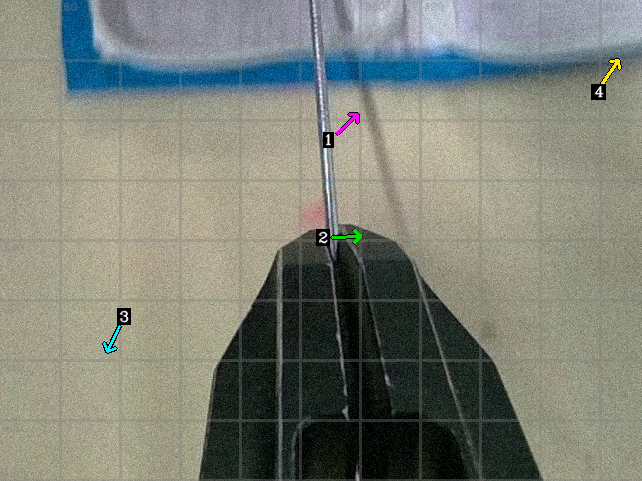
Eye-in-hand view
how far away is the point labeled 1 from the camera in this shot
approximately 6.0 inches
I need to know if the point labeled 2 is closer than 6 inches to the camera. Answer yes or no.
yes
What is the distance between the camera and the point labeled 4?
approximately 6.6 inches
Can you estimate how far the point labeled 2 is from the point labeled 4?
approximately 4.9 inches
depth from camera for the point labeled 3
approximately 5.3 inches
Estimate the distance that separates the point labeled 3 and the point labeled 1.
approximately 3.5 inches
